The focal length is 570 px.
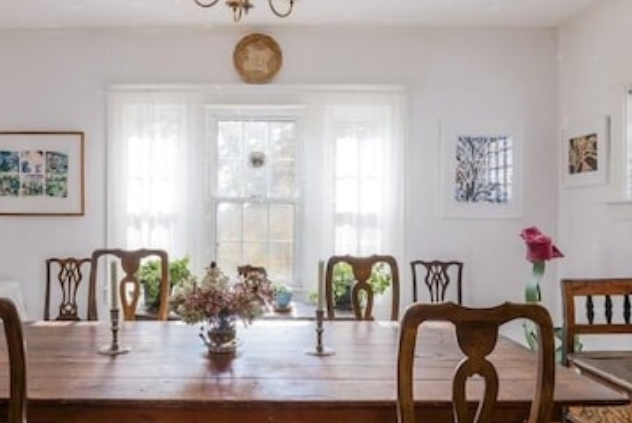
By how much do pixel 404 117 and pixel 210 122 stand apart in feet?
4.76

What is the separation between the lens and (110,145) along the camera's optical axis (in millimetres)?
4146

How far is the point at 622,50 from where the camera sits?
3835 millimetres

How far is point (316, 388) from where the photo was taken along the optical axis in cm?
165

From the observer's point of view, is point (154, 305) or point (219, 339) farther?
point (154, 305)

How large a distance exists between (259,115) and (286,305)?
1461 millimetres

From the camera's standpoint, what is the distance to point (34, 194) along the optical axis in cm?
412

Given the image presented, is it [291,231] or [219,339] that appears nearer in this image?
[219,339]

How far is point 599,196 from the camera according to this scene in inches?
160

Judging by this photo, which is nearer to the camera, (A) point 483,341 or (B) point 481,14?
(A) point 483,341

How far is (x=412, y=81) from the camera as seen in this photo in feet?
14.4

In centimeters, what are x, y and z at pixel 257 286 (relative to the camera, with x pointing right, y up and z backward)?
(-22, -28, -206)

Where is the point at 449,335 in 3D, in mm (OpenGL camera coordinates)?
(535, -510, -2379)

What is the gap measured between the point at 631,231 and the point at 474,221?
3.42ft

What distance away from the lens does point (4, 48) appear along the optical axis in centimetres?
410

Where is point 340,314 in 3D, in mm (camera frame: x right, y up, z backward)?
(165, -756, -4167)

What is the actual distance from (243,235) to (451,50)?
6.81ft

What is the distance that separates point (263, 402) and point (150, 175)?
300 cm

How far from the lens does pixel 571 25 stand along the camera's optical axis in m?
4.35

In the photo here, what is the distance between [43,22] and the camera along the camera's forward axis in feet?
13.0

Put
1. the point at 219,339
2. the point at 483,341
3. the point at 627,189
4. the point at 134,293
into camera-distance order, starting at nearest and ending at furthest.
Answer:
the point at 483,341, the point at 219,339, the point at 134,293, the point at 627,189

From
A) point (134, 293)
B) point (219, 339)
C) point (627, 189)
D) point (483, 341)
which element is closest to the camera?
point (483, 341)

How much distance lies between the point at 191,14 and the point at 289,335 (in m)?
2.55
